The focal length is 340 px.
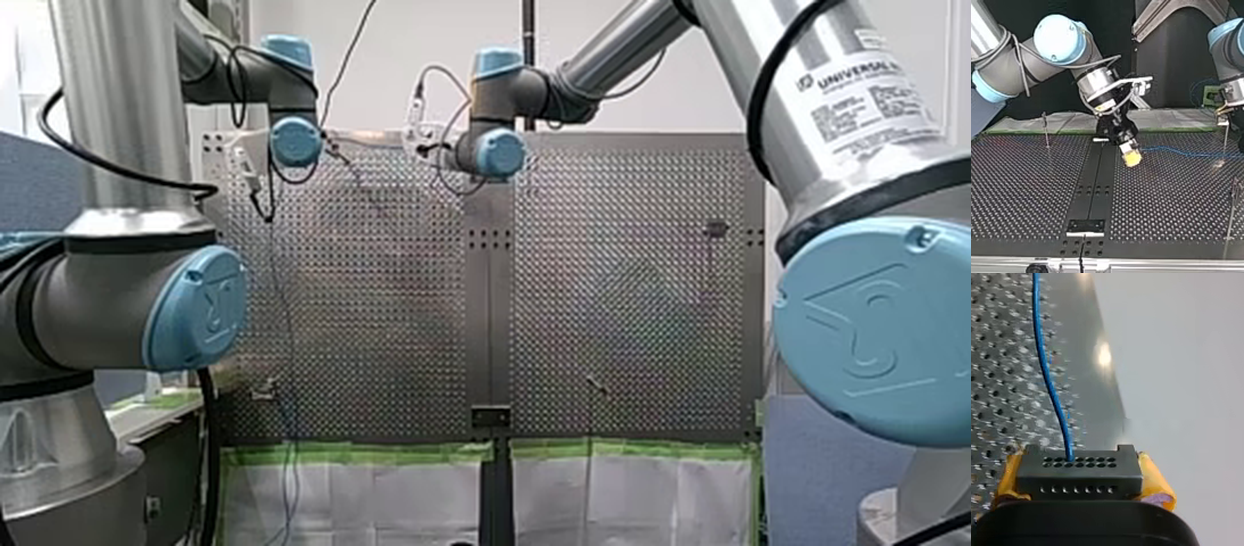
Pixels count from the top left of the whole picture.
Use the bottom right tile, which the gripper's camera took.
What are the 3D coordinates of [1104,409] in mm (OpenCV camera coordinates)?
(-3, -1, 369)

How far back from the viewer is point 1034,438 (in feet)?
1.14

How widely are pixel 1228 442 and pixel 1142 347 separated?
0.482ft

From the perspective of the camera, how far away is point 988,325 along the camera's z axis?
35.3 centimetres

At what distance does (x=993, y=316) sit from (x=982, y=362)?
0.164 ft

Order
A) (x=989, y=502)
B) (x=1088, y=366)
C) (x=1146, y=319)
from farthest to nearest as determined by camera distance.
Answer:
1. (x=1146, y=319)
2. (x=1088, y=366)
3. (x=989, y=502)

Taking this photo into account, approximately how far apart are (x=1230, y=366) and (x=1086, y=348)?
17.2 cm

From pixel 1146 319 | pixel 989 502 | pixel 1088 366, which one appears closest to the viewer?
pixel 989 502

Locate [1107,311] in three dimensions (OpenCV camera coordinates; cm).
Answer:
(-0.1, -10.9, 38.7)

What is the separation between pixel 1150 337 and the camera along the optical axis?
0.40 m

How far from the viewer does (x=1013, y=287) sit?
362mm

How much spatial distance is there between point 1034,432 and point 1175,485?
0.551 ft

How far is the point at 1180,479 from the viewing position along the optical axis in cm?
39.2

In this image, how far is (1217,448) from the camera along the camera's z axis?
40.4 cm

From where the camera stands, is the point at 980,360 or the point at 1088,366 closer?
the point at 980,360

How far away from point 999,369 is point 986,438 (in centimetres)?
7.3

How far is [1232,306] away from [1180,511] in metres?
0.24

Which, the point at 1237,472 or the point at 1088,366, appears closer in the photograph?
the point at 1088,366

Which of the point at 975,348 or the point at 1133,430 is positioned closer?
the point at 975,348

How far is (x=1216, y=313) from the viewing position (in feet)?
1.38

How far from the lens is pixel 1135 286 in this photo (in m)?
0.40

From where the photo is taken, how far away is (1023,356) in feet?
1.17

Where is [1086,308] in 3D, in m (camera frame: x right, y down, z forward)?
(-0.023, -0.110, 0.378)
